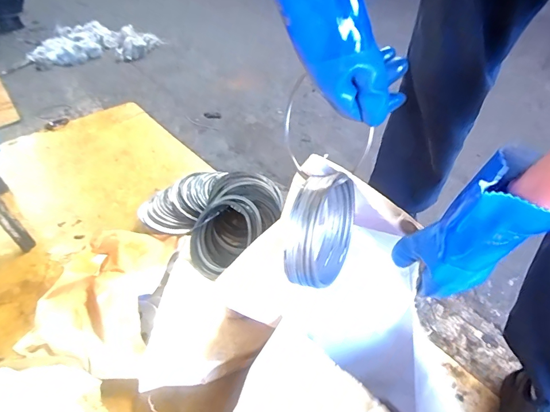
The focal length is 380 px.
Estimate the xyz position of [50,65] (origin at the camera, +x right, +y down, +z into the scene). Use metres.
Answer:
(-1.126, -0.707, 1.883)

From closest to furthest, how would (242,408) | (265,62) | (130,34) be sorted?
(242,408), (265,62), (130,34)

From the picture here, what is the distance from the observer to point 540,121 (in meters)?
1.23

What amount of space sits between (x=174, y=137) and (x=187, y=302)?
73.5cm

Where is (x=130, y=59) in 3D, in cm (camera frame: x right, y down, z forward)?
(-69.5, -70.5, 180.4)

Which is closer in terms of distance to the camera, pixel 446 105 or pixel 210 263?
pixel 446 105

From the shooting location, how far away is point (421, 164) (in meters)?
0.68

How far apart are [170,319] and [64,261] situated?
0.41 m

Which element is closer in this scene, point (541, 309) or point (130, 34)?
point (541, 309)

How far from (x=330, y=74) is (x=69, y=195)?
1.00 meters

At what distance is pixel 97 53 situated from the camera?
75.45 inches

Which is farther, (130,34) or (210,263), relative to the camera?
(130,34)

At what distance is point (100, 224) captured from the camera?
1.01 meters

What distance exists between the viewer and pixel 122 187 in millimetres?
1134

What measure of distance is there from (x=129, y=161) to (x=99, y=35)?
3.705ft

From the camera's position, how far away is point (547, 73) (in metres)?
1.47

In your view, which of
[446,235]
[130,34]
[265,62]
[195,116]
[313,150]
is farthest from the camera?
[130,34]

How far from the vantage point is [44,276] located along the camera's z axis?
35.40 inches

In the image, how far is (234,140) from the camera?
1.25m

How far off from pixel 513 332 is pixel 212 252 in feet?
1.86

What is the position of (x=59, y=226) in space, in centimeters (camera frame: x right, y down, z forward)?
(-58.3, 5.7, 101.7)

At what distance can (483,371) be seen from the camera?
2.121ft

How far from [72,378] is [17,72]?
1782mm
